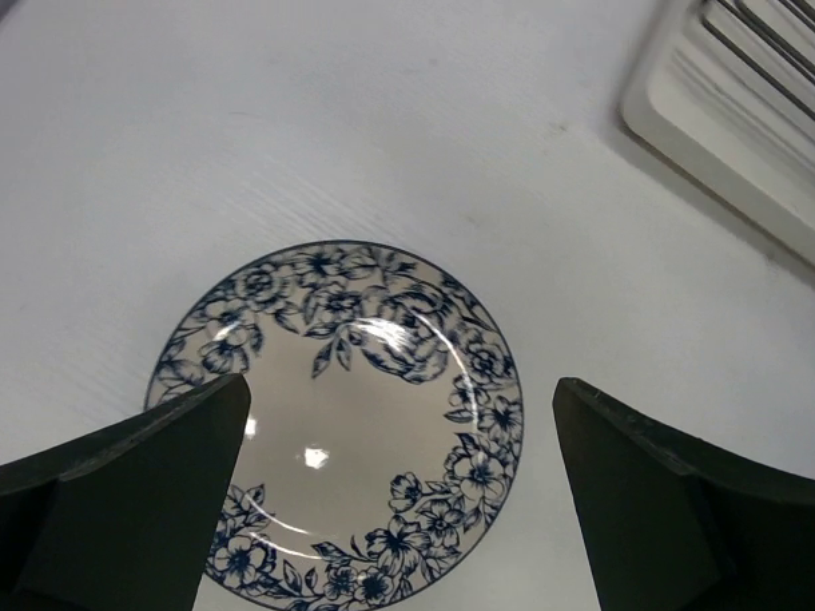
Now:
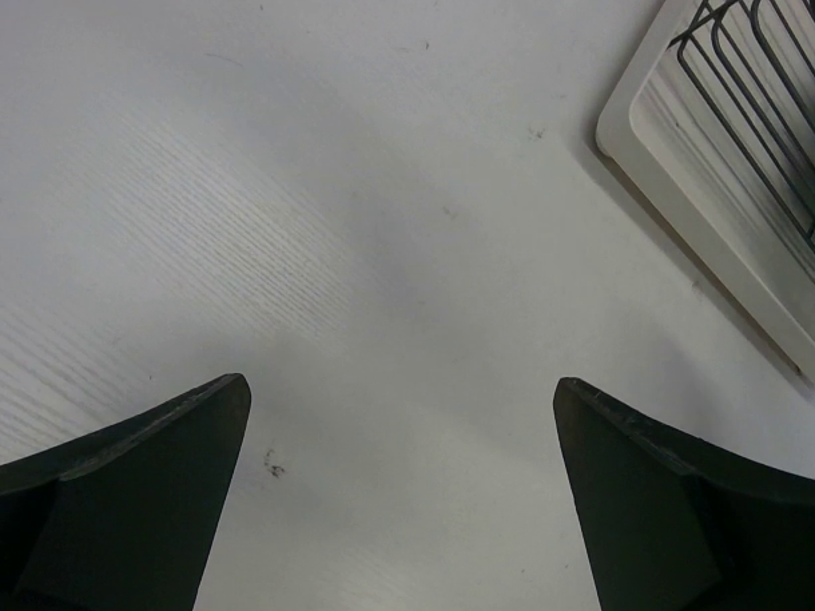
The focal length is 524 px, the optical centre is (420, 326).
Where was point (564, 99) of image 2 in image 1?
[587, 87]
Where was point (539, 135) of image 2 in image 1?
[562, 129]
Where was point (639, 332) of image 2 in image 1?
[703, 317]
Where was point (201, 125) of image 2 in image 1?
[231, 177]
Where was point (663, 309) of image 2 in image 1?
[730, 290]
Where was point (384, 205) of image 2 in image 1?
[406, 223]
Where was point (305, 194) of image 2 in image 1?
[330, 224]
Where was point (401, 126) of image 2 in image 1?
[416, 145]
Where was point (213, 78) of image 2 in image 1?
[237, 133]
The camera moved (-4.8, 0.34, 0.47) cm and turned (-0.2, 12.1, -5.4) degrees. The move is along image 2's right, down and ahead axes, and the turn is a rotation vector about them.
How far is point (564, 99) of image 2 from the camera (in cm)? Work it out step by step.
Match in image 1: (587, 87)
Lens distortion: small
With the camera's turn undone = (587, 87) rotated by (0.2, -12.1, 5.4) degrees = (492, 107)
Parallax in x = 492 - 564 = -72 px
Pixels from centre = 492 - 420 = 72 px
Depth = (focal length × move right - pixels from centre × move ahead) / parallax = (524 × (-4.8) - 72 × 0.47) / (-72) = (-2515.2 - 33.84) / (-72) = -2549.04 / (-72) = 35.4 cm
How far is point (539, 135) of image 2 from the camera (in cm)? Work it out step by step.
Match in image 1: (562, 129)
Lens distortion: small
With the camera's turn undone = (562, 129) rotated by (0.2, -12.1, 5.4) degrees = (465, 143)
Parallax in x = 465 - 539 = -74 px
Pixels from centre = 465 - 420 = 45 px
Depth = (focal length × move right - pixels from centre × move ahead) / parallax = (524 × (-4.8) - 45 × 0.47) / (-74) = (-2515.2 - 21.15) / (-74) = -2536.35 / (-74) = 34.3 cm
